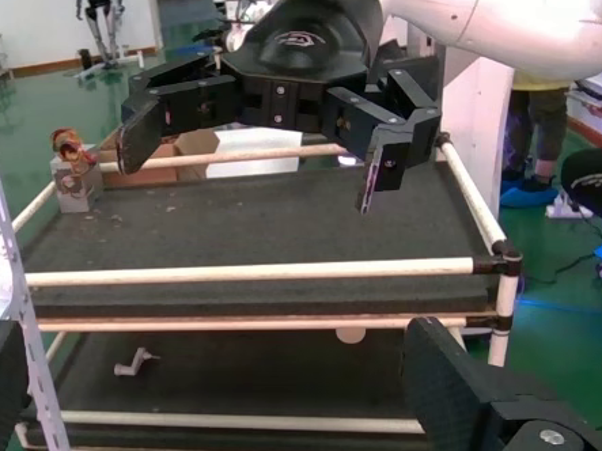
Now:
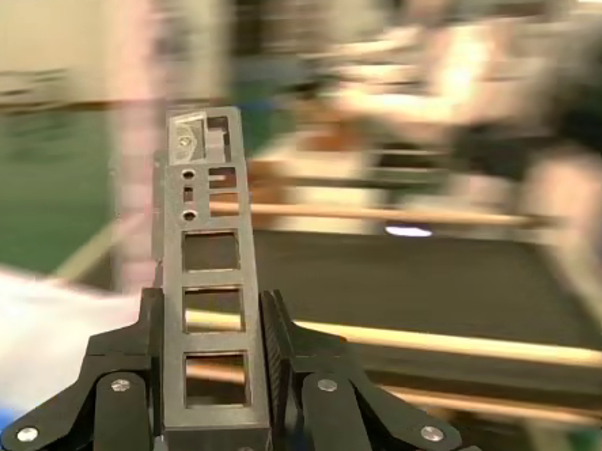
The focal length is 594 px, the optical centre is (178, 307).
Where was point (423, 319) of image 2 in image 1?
[326, 249]
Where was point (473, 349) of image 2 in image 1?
[365, 271]
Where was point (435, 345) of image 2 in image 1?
[329, 272]
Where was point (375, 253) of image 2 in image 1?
[290, 190]
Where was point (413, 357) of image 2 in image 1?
[313, 286]
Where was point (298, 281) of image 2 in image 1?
[214, 227]
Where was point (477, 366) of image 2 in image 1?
[371, 286]
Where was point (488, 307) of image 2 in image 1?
[388, 229]
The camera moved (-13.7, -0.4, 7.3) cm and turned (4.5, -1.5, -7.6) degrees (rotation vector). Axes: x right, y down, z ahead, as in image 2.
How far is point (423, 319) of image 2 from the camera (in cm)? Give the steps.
Same point in image 1: (326, 249)
Lens distortion: small
Corrected for the turn = (326, 249) rotated by (-4.5, 1.5, 7.6) degrees = (345, 317)
Shift in x = 345 - 423 = -78 px
Pixels from centre = 345 - 178 = 167 px
Depth = (focal length * move right - pixels from centre * move ahead) / shift = (594 * (-13.7) - 167 * 7.3) / (-78) = (-8137.8 - 1219.1) / (-78) = -9356.9 / (-78) = 120.0 cm
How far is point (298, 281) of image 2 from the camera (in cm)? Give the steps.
Same point in image 1: (214, 227)
Lens distortion: small
Corrected for the turn = (214, 227) rotated by (-4.5, 1.5, 7.6) degrees = (236, 280)
Shift in x = 236 - 298 = -62 px
Pixels from centre = 236 - 178 = 58 px
Depth = (focal length * move right - pixels from centre * move ahead) / shift = (594 * (-13.7) - 58 * 7.3) / (-62) = (-8137.8 - 423.4) / (-62) = -8561.2 / (-62) = 138.1 cm
